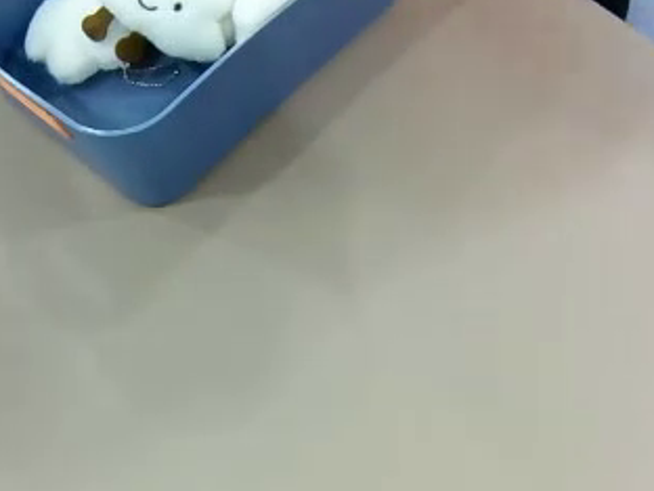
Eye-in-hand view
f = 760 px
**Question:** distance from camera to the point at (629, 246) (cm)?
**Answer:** 46.2

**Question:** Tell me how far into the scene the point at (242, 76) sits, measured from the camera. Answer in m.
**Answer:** 0.429

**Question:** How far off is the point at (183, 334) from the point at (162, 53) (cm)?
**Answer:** 20.9

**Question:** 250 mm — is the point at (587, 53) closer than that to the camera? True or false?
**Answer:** False.

